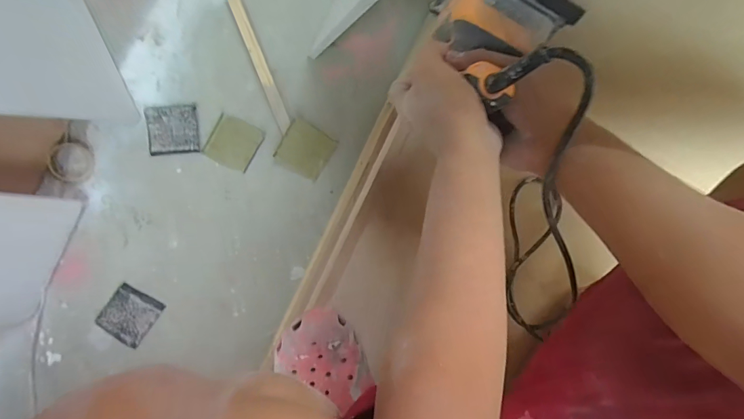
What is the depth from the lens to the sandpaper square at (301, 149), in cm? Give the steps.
Edge pixels: (282, 136), (326, 163)
Actual size across the line of sight ≈ 12.7 cm
Size in pixels = √((326 − 282)² + (163 − 136)²) = 52 px
Focal length ≈ 380 px
Depth = focal length × actual size ÷ size in pixels = 380 × 12.7 ÷ 52 = 92.8 cm
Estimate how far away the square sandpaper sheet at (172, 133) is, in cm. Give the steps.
Edge pixels: (147, 132), (199, 127)
Actual size across the line of sight ≈ 12.2 cm
Size in pixels = √((199 − 147)² + (132 − 127)²) = 52 px
Depth = focal length × actual size ÷ size in pixels = 380 × 12.2 ÷ 52 = 89.2 cm
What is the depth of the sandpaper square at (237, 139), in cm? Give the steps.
Edge pixels: (245, 121), (222, 165)
Actual size across the line of sight ≈ 12.0 cm
Size in pixels = √((245 − 222)² + (165 − 121)²) = 50 px
Depth = focal length × actual size ÷ size in pixels = 380 × 12.0 ÷ 50 = 91.2 cm
